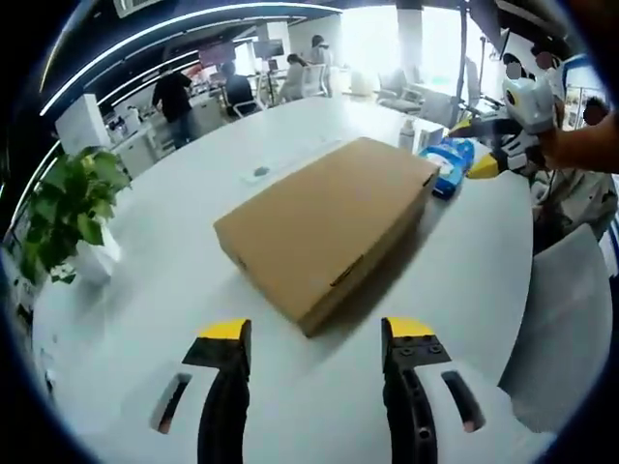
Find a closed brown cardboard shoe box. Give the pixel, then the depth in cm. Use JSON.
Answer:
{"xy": [328, 228], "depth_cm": 20.4}

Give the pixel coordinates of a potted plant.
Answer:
(68, 207)

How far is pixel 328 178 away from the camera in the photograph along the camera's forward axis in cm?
26.0

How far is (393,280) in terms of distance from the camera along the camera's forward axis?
9.84 inches

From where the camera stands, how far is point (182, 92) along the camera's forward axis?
1.64m

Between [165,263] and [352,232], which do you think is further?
[165,263]

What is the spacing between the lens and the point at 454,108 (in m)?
0.73

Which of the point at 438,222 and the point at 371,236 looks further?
the point at 438,222

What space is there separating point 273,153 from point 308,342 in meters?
0.48

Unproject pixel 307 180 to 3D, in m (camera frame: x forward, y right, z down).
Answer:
(0.260, -0.013, -0.065)

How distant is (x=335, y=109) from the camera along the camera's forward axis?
786mm

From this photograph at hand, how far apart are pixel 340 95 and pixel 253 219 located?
4608 millimetres

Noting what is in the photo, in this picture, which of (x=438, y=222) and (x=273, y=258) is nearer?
(x=273, y=258)

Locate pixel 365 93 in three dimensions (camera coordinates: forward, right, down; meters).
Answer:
(3.787, 1.097, -3.110)

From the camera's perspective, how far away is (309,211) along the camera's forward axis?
0.22m

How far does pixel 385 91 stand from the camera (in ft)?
6.85

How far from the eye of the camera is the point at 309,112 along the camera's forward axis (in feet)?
2.57

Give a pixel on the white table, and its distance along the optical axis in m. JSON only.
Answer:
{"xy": [146, 290], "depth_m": 0.260}

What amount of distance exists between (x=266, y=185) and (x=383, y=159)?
0.25 meters

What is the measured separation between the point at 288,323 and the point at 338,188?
0.17 m

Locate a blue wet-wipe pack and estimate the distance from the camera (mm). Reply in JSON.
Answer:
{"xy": [447, 161], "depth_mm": 379}
